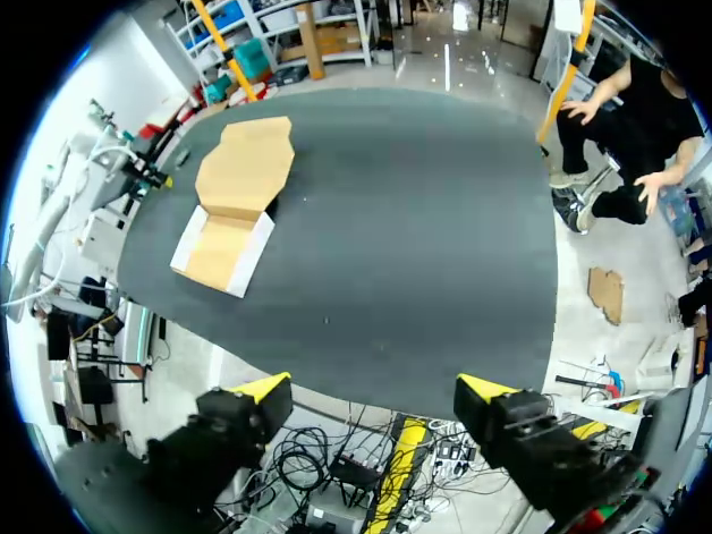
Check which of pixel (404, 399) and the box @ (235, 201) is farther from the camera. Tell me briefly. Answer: The box @ (235, 201), I'd say.
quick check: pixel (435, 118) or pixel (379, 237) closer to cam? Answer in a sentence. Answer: Pixel (379, 237) is the nearer one.
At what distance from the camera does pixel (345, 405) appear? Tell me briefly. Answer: Close to 35.8 in.
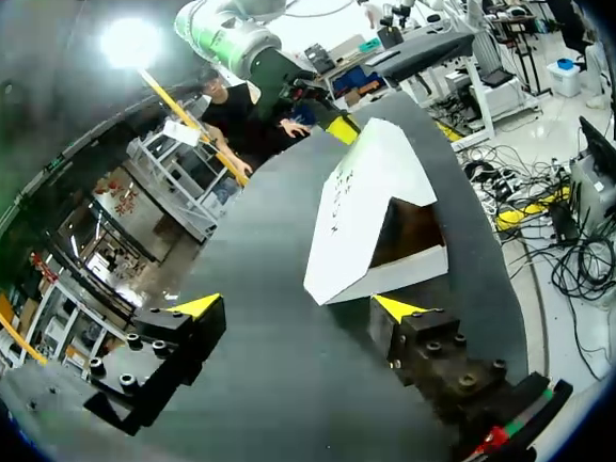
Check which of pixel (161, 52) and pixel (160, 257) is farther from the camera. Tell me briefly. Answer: Pixel (160, 257), I'd say.
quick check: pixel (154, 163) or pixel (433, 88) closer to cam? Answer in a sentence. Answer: Pixel (433, 88) is the nearer one.
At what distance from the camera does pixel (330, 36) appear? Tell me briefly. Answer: Close to 126.3 in.
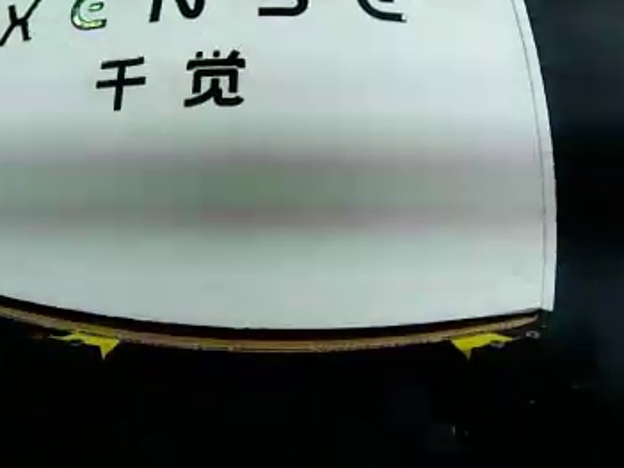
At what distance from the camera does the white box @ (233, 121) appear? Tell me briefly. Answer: Close to 3.1 in.
